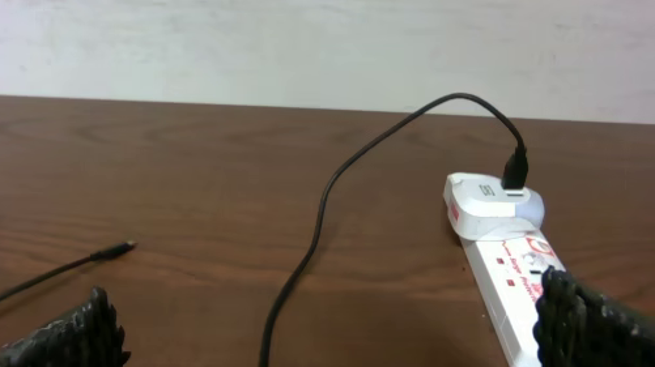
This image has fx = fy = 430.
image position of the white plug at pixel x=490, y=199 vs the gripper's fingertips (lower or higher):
higher
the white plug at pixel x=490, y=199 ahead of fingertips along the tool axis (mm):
220
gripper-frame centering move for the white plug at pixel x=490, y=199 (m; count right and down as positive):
0.13, 0.08
